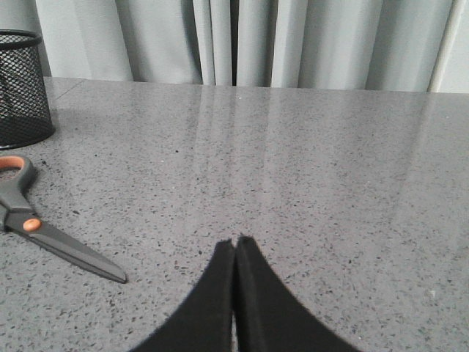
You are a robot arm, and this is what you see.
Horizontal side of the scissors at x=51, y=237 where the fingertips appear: right
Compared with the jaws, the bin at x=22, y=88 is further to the left in the image.
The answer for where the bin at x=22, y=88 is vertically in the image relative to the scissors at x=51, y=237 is up.
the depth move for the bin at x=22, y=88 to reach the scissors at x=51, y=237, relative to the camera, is closer
